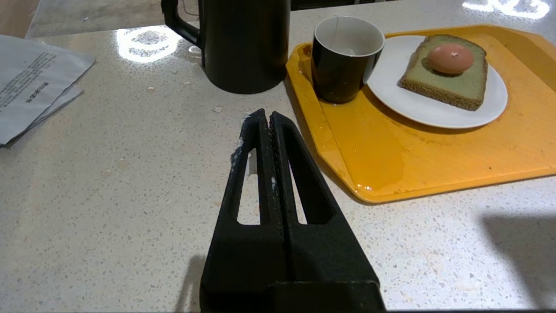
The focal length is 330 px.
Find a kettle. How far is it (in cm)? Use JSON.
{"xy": [244, 19], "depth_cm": 40.8}
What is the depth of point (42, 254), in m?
0.349
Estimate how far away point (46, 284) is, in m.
0.331
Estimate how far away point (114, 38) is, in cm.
58.7
